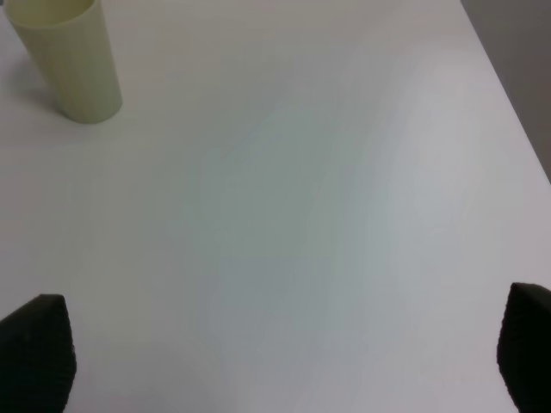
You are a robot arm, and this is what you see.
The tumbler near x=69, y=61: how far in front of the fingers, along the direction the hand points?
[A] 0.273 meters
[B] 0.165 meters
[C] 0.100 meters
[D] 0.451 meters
[A]
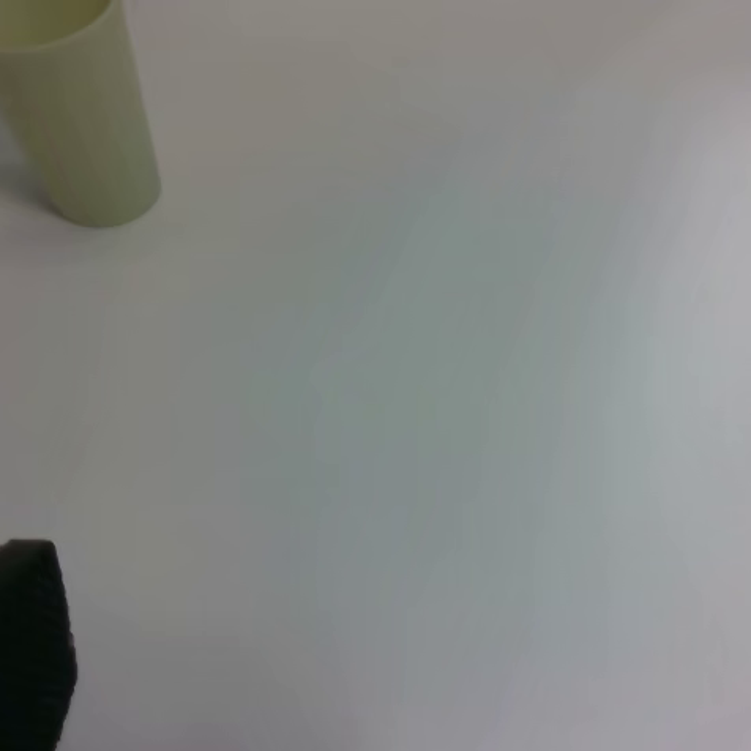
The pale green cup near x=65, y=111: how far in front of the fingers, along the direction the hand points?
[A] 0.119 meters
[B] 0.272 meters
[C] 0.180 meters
[B]
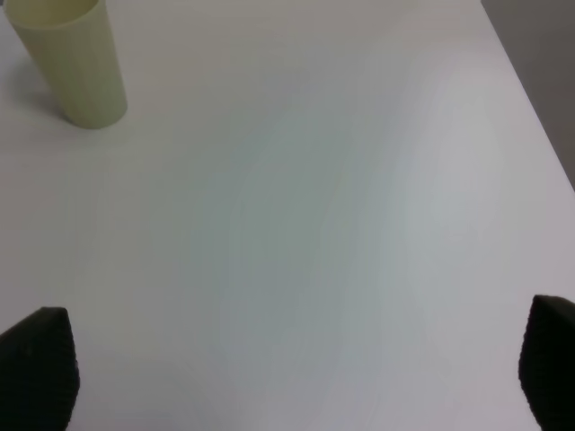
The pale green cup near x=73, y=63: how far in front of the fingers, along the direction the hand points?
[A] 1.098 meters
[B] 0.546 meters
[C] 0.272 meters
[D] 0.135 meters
[C]
